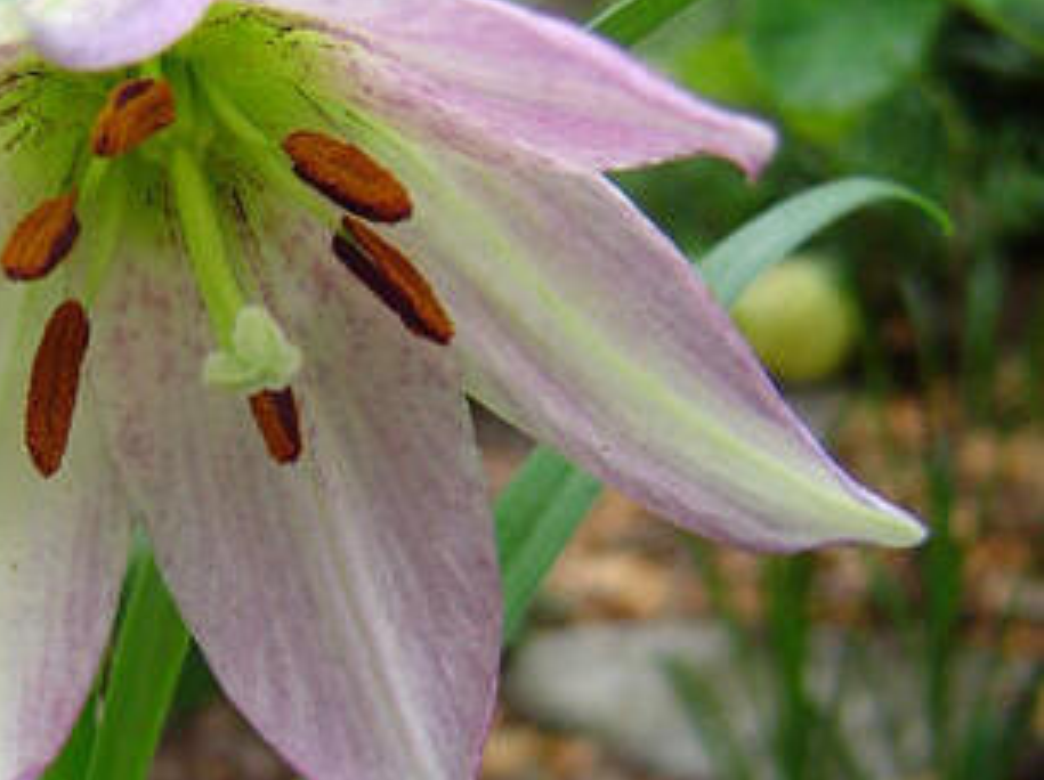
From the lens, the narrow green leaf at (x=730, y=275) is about two hundred fifty-three millimetres away.
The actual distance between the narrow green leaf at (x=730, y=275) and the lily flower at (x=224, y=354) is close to fifty-three millimetres.
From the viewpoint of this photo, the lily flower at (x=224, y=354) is two hundred twenty-five millimetres away.
